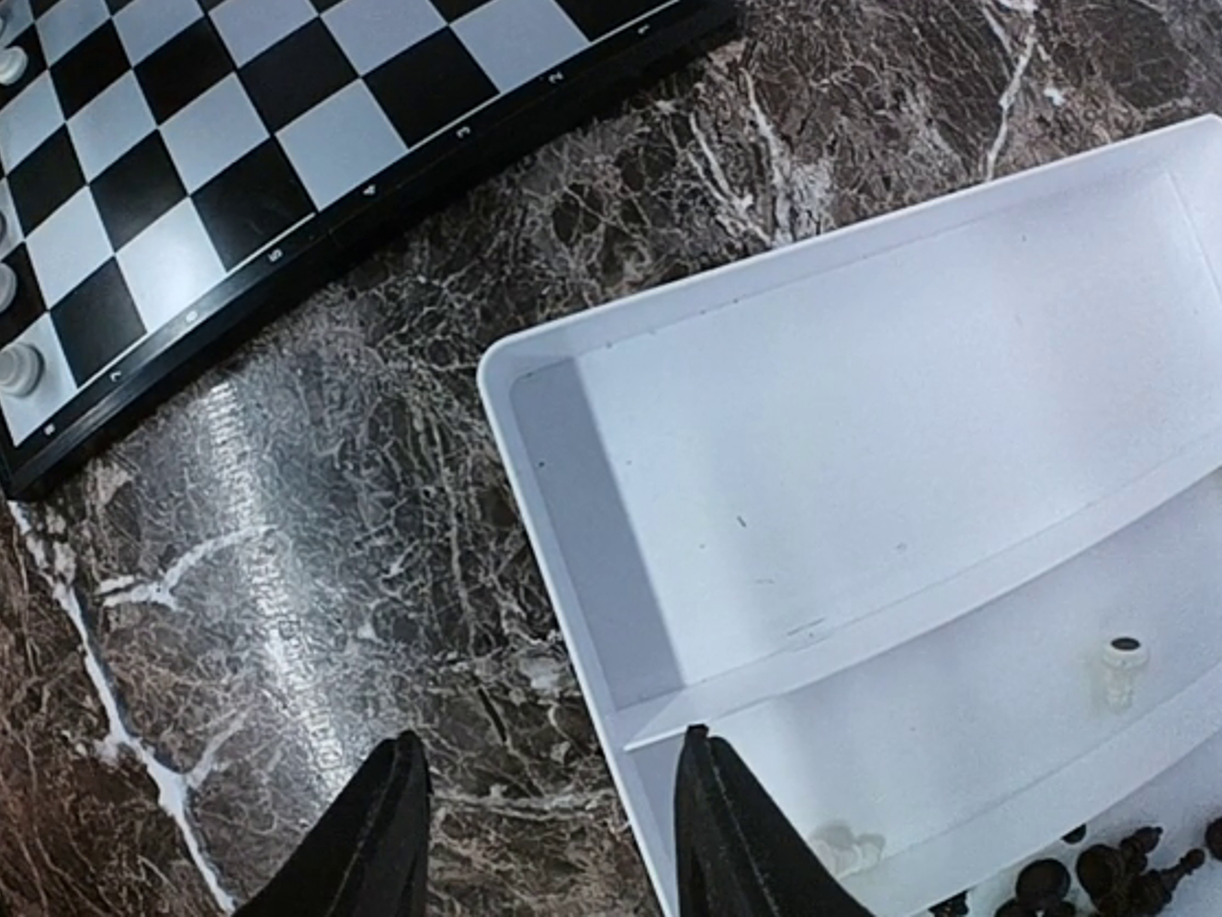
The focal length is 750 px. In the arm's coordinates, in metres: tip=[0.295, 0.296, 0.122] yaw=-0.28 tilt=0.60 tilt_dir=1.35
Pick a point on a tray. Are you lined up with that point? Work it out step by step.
Tray: pixel (878, 411)
Spot straight below the gripper: (565, 664)
Gap right in the image ≈ 0.090 m
Gap up in the image ≈ 0.062 m
Image right, in the arm's axes = (cos(yaw), sin(yaw)) = (cos(-0.28), sin(-0.28)) = (0.961, -0.276)
Image up, in the arm's axes = (-sin(yaw), cos(yaw)) = (0.276, 0.961)
Move = gap right · image right + gap up · image up = 0.090 · (0.961, -0.276) + 0.062 · (0.276, 0.961) = (0.104, 0.035) m
New position = tip + move = (0.295, 0.296) + (0.104, 0.035) = (0.399, 0.331) m
Distance to move = √(0.104² + 0.035²) = 0.110 m
Lined up (within 0.02 m)? 0.110 ≥ 0.02, so no
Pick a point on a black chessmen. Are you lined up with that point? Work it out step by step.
Black chessmen: pixel (1122, 876)
Spot straight below the gripper: (565, 664)
Gap right in the image ≈ 0.192 m
Gap up in the image ≈ -0.102 m
Image right, in the arm's axes = (cos(yaw), sin(yaw)) = (cos(-0.28), sin(-0.28)) = (0.961, -0.276)
Image up, in the arm's axes = (-sin(yaw), cos(yaw)) = (0.276, 0.961)
Move = gap right · image right + gap up · image up = 0.192 · (0.961, -0.276) + (-0.102) · (0.276, 0.961) = (0.156, -0.151) m
New position = tip + move = (0.295, 0.296) + (0.156, -0.151) = (0.451, 0.145) m
Distance to move = √(0.156² + (-0.151)²) = 0.217 m
Lined up (within 0.02 m)? 0.217 ≥ 0.02, so no
